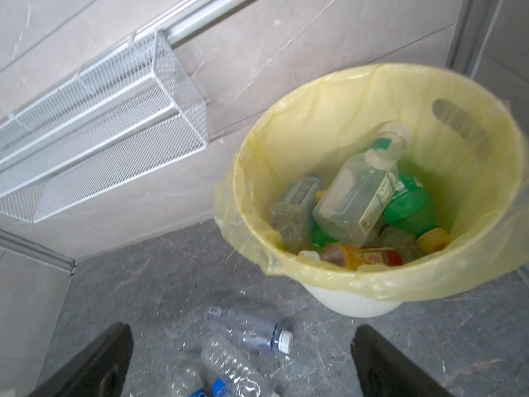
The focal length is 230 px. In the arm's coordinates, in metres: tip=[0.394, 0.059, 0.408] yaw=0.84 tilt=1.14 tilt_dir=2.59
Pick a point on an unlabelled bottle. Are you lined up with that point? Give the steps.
Unlabelled bottle: at (227, 362)
Where the gripper would land, going straight down: (326, 370)
Offset right in the image ≈ -0.164 m
Offset up in the image ≈ 0.013 m
Image right, in the arm's axes = (cos(yaw), sin(yaw)) = (cos(0.84), sin(0.84)) = (0.667, 0.745)
Image up, in the arm's axes = (-sin(yaw), cos(yaw)) = (-0.745, 0.667)
Move = offset right × image right + offset up × image up = -0.164 × (0.667, 0.745) + 0.013 × (-0.745, 0.667) = (-0.119, -0.114) m
Goal = tip + move = (0.394, 0.059) + (-0.119, -0.114) = (0.275, -0.055) m
Length of the move = √((-0.119)² + (-0.114)²) = 0.165 m
Lined up (within 0.02 m)? 0.165 ≥ 0.02, so no
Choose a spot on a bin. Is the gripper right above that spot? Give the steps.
Bin: at (467, 154)
Where the gripper would land, going straight down: (326, 370)
Offset right in the image ≈ 0.207 m
Offset up in the image ≈ 0.169 m
Image right, in the arm's axes = (cos(yaw), sin(yaw)) = (cos(0.84), sin(0.84)) = (0.667, 0.745)
Image up, in the arm's axes = (-sin(yaw), cos(yaw)) = (-0.745, 0.667)
Move = offset right × image right + offset up × image up = 0.207 × (0.667, 0.745) + 0.169 × (-0.745, 0.667) = (0.012, 0.267) m
Goal = tip + move = (0.394, 0.059) + (0.012, 0.267) = (0.406, 0.326) m
Length of the move = √(0.012² + 0.267²) = 0.267 m
Lined up (within 0.02 m)? 0.267 ≥ 0.02, so no
